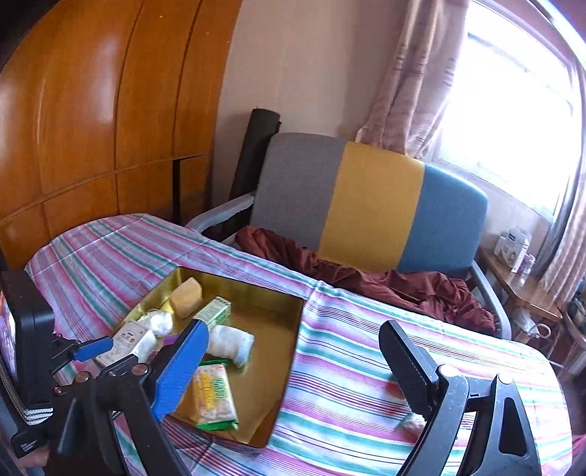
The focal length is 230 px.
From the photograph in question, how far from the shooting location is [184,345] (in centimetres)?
8.3

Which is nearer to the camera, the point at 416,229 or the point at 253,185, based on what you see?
the point at 416,229

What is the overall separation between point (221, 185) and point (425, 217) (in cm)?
126.4

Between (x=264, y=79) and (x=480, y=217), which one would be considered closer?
(x=480, y=217)

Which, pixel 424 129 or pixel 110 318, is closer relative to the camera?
pixel 110 318

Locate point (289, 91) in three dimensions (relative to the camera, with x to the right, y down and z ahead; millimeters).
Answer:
(-18, -855, 1142)

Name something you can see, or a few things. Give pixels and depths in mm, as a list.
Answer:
- cracker pack [214,397]: 226 mm
- gold tin box [290,354]: 343 mm

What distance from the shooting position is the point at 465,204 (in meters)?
0.819

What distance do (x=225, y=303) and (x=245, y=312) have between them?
48mm

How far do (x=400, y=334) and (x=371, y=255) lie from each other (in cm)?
94.2

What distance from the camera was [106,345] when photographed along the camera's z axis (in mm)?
162

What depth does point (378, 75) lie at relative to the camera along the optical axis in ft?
3.128

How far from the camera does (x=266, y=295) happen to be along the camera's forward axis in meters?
0.416

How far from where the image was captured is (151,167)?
0.965 metres

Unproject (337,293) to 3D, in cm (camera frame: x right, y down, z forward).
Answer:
(10.3, 12.8, 51.3)

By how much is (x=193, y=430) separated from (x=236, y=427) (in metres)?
0.056

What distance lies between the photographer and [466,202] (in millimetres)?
818

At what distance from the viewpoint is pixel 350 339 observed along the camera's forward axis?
0.391 meters
